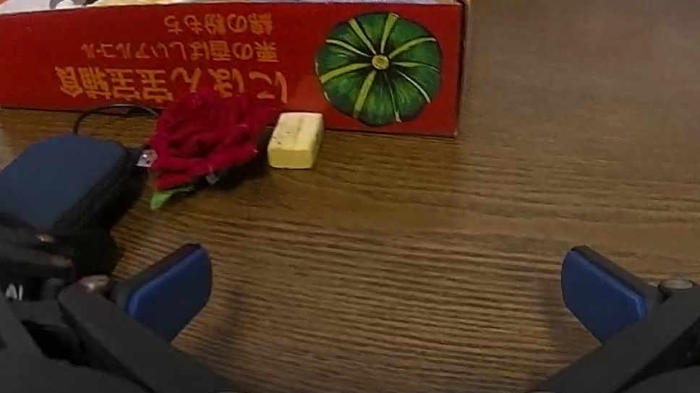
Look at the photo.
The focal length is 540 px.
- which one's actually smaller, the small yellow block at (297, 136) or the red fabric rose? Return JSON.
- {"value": "small yellow block"}
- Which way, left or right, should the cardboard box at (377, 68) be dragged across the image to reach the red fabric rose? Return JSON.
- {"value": "left"}
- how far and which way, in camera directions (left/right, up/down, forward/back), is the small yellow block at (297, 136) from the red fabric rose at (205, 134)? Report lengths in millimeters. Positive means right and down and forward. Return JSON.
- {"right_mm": 39, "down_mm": 2, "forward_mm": 25}
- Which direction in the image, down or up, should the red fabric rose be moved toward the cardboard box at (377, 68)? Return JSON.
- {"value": "up"}
